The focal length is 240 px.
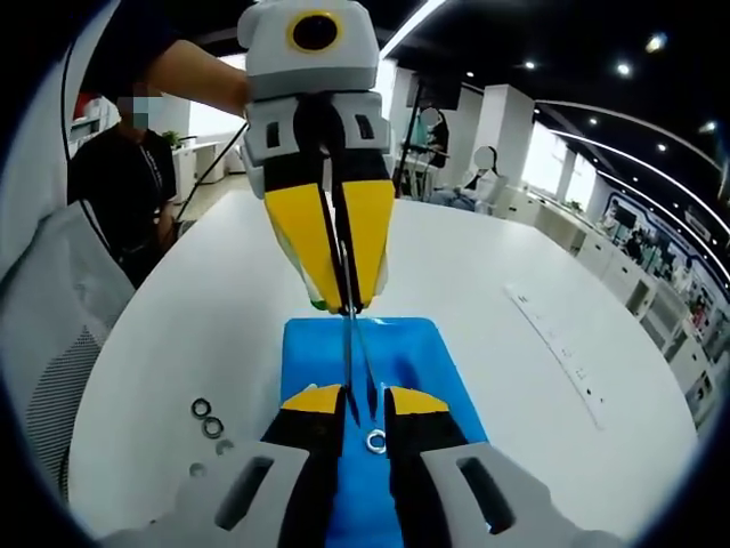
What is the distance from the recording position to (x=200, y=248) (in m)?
0.33

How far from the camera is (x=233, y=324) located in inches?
8.72

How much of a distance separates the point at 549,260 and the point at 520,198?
114.09 inches

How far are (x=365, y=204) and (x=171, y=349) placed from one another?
23.2 cm

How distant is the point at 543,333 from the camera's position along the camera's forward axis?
11.23 inches

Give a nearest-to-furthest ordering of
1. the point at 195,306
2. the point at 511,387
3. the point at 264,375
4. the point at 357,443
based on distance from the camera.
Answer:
the point at 357,443
the point at 264,375
the point at 511,387
the point at 195,306

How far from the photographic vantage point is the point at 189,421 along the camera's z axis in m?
0.13

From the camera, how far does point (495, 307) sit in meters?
0.32

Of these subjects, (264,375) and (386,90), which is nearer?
(264,375)

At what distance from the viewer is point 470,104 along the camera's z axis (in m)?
3.31

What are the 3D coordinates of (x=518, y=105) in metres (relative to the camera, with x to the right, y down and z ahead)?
(2.524, -2.905, 2.623)

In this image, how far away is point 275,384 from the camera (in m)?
0.18

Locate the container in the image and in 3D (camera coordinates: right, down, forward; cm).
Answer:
(405, 344), at (3.4, 5.7, 20.8)

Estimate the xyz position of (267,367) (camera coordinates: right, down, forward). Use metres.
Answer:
(-0.088, 0.077, 0.192)

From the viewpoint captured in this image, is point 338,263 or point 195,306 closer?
point 338,263

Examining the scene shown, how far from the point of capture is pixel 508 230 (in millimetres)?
708

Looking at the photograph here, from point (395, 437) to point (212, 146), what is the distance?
4323mm

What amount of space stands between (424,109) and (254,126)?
192.4 cm
